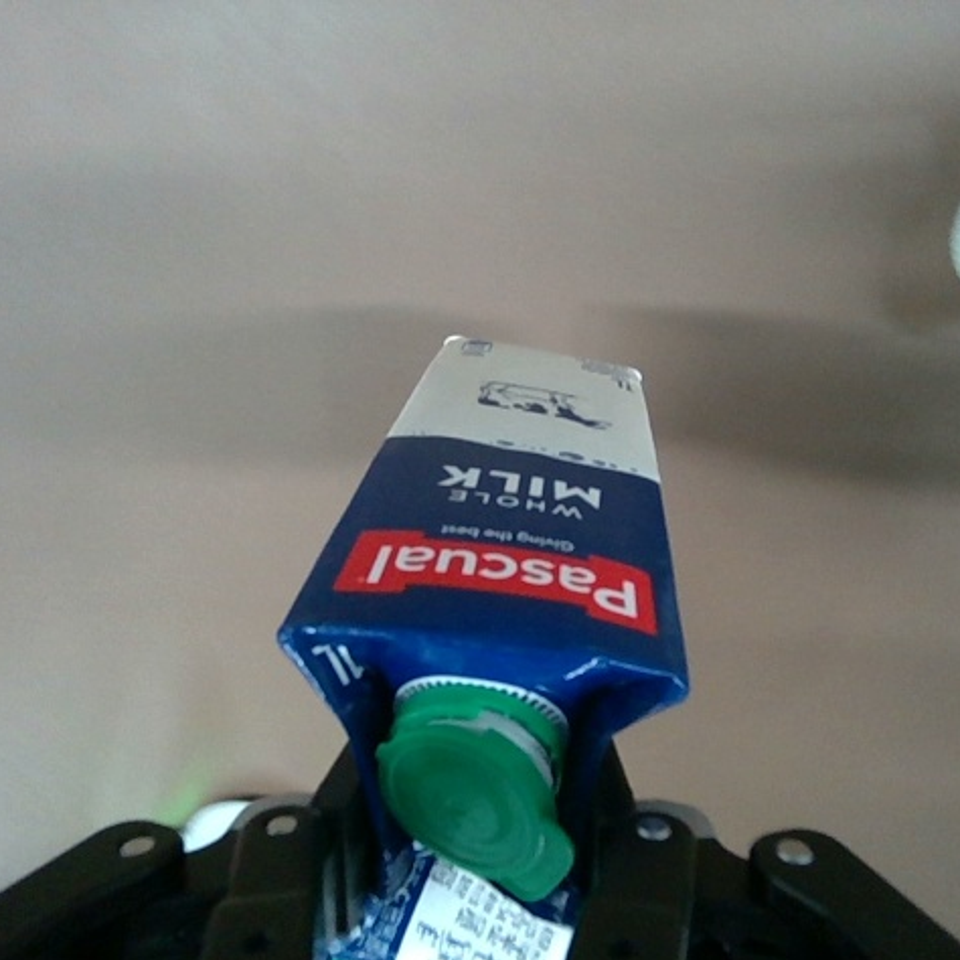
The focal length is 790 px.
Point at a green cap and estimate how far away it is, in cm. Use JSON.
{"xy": [470, 760], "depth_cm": 11.2}
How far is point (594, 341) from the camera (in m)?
0.436
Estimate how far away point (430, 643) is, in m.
0.115
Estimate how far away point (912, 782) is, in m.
0.549
